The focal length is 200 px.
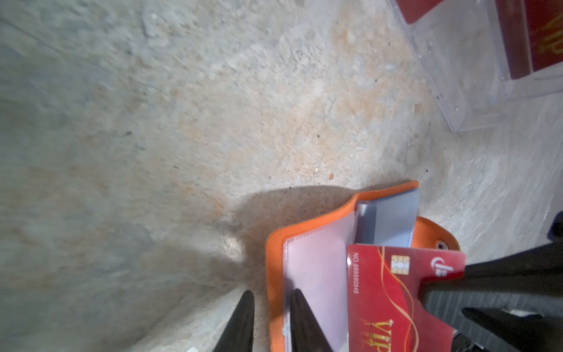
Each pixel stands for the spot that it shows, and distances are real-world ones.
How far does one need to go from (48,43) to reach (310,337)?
0.12 m

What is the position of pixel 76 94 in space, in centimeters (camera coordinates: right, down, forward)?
(-6.2, -2.8, 6.3)

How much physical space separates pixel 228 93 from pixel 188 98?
0.02 metres

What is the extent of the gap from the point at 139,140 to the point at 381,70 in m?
0.14

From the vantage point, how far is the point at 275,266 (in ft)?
0.29

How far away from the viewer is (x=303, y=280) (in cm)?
10.1

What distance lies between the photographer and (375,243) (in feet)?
0.43

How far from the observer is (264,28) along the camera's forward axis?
84 millimetres

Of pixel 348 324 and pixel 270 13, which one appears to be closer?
pixel 270 13

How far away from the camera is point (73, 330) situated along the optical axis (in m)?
0.07

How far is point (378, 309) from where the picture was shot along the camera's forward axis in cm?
12.0

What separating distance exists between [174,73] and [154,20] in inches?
0.61

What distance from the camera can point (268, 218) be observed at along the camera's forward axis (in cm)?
10.4

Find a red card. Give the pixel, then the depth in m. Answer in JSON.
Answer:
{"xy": [387, 289], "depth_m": 0.114}

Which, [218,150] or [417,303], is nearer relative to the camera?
[218,150]

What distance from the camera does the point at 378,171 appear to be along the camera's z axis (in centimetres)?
13.8

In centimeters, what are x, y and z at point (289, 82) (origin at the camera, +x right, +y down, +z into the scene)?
(0.9, -4.7, 9.4)

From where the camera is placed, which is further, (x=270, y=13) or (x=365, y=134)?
(x=365, y=134)
